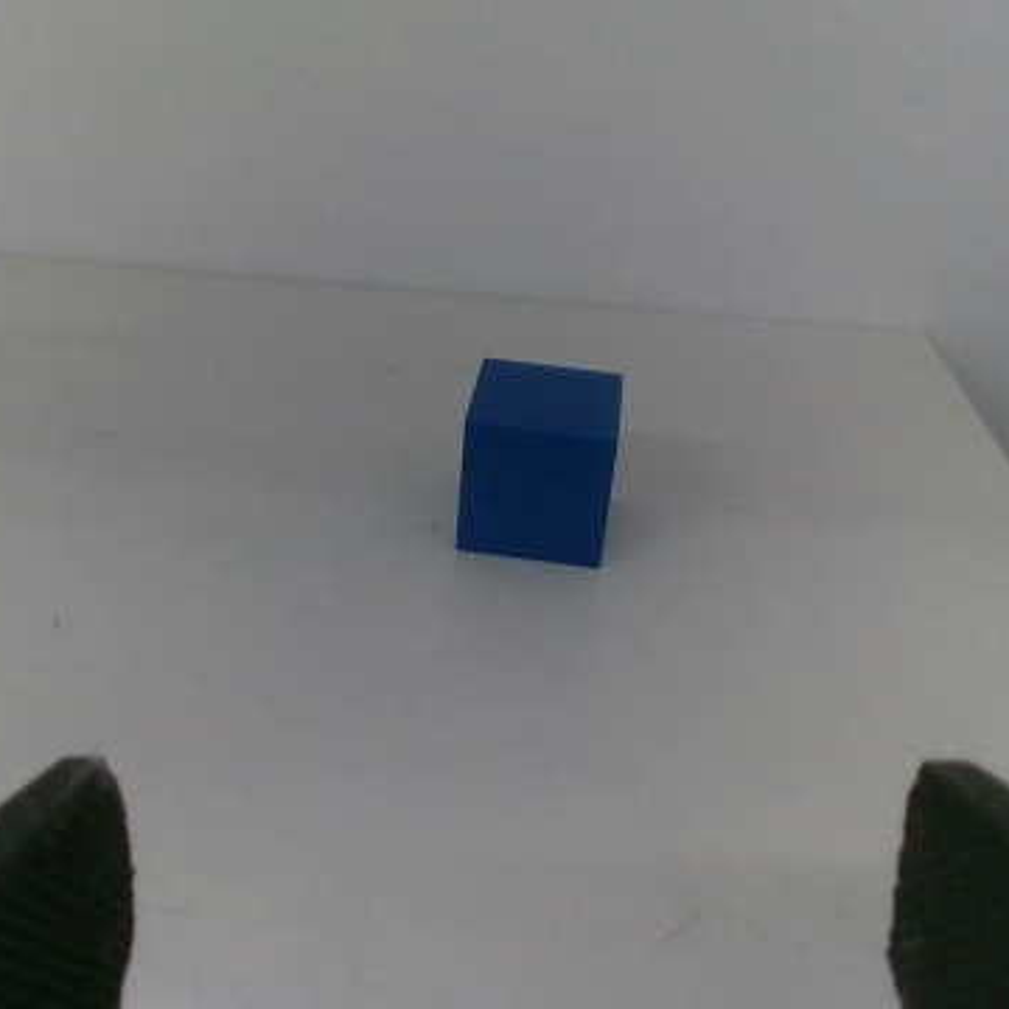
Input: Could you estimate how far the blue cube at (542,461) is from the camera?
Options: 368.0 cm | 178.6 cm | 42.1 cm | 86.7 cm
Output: 42.1 cm
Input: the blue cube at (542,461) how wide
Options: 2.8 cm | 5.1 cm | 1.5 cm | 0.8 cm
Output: 5.1 cm
